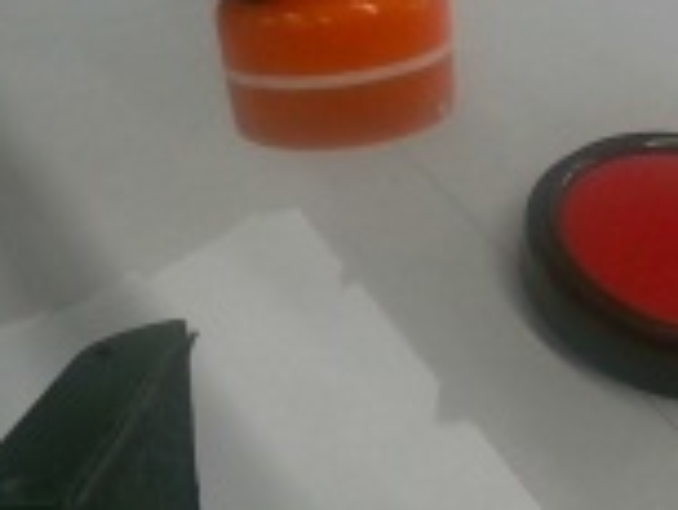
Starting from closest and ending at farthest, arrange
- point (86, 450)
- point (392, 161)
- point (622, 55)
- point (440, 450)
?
1. point (86, 450)
2. point (440, 450)
3. point (392, 161)
4. point (622, 55)

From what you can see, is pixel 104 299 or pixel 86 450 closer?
pixel 86 450

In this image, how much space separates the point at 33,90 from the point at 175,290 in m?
0.081

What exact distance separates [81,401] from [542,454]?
0.107 m

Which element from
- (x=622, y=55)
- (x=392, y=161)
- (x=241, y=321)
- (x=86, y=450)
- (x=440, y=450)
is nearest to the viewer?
(x=86, y=450)

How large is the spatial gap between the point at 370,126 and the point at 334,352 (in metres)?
0.087

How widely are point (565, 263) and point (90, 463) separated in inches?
5.20

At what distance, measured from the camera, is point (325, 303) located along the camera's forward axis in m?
0.189

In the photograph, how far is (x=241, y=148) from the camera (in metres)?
0.231

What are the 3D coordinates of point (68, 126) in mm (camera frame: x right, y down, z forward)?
(-64, -30, 235)

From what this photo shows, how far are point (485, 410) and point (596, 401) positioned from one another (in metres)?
0.021

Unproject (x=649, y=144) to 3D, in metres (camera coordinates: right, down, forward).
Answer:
(0.070, -0.025, 0.215)

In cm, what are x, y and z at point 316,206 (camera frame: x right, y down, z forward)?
(-0.4, -1.0, 21.7)

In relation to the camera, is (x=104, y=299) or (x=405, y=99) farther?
(x=104, y=299)

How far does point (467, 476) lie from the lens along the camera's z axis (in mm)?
161

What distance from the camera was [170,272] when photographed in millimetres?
197

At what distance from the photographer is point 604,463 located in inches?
6.61

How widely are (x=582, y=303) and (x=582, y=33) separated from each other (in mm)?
118

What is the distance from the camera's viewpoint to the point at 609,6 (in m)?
0.284

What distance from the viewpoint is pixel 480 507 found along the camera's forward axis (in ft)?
0.516

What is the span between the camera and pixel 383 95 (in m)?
0.098

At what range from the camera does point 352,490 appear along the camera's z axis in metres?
0.161

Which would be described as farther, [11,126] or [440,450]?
[11,126]
